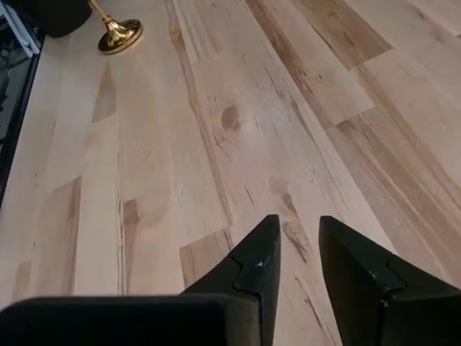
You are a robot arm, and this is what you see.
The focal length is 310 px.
Relative to the end effector, the candle stick holder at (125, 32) falls on the left.
In my own camera frame, to point at the candle stick holder I have to go up.
Along the gripper's pointing direction, the candle stick holder lies ahead of the fingertips by 367 mm.
